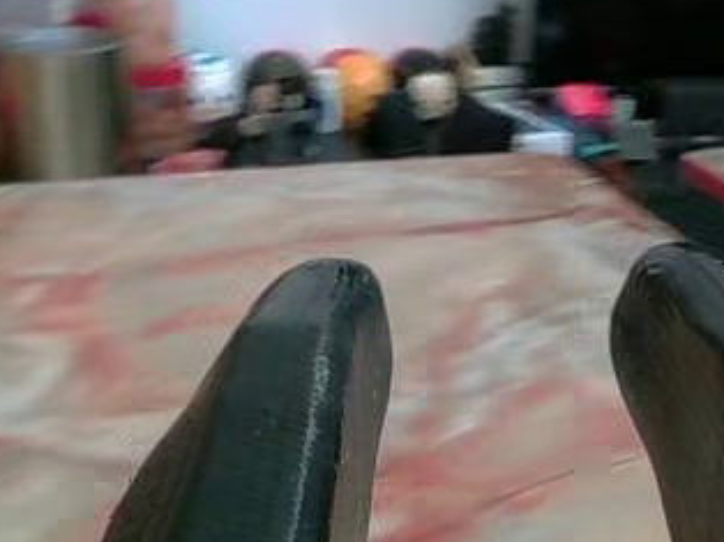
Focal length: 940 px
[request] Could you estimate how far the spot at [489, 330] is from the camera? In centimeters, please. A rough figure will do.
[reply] 48
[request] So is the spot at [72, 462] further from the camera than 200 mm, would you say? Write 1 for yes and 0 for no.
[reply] 1
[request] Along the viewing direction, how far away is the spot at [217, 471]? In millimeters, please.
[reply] 64
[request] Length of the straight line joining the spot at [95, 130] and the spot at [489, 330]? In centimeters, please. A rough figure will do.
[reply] 69
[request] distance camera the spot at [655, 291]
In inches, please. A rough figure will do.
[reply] 4
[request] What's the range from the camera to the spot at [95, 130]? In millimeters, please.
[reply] 1041
